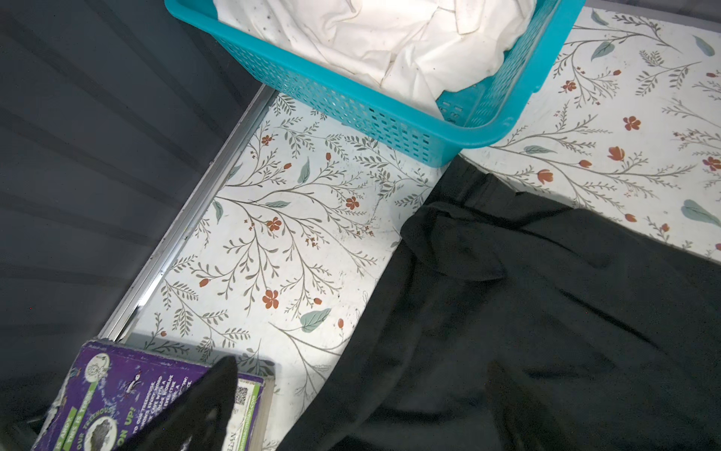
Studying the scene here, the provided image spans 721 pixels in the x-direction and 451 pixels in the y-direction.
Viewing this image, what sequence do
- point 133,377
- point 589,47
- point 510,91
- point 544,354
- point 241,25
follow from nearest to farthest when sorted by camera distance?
point 510,91, point 544,354, point 133,377, point 241,25, point 589,47

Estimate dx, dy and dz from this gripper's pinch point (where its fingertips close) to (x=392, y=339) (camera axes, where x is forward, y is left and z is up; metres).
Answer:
(0.137, -0.030, -0.046)

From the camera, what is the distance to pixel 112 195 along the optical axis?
0.915 feet

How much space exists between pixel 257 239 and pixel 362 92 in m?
0.182

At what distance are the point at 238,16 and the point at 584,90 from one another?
378 mm

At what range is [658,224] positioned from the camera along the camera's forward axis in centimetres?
23.5

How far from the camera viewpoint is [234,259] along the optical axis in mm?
277

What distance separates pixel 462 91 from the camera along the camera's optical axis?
29.6 centimetres

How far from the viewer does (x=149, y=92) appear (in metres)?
0.274

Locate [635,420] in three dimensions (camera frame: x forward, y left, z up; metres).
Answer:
(0.190, -0.207, -0.137)

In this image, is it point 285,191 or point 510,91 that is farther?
point 285,191

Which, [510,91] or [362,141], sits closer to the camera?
[510,91]

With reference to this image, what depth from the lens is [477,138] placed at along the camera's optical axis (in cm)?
16.7

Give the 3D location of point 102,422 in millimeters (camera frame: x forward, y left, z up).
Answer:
(221, 226, -161)

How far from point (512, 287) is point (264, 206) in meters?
0.266

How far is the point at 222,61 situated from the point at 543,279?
43.9 centimetres

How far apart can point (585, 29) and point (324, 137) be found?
33.8 centimetres

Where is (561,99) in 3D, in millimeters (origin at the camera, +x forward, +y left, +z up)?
(283, -225, 133)

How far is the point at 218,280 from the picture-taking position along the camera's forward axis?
0.893ft

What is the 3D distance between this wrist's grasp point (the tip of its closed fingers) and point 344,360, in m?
0.151

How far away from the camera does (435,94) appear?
28.8 centimetres

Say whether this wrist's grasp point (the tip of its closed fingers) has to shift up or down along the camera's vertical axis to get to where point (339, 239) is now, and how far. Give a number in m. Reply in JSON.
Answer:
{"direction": "up", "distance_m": 0.037}

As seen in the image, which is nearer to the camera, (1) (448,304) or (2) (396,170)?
(1) (448,304)

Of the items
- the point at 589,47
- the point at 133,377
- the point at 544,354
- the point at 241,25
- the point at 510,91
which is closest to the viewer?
the point at 510,91

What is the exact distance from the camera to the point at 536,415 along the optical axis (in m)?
0.068

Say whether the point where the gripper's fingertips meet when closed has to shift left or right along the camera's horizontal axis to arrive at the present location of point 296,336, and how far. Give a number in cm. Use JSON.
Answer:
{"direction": "left", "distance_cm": 6.1}

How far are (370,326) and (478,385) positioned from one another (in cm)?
10.2
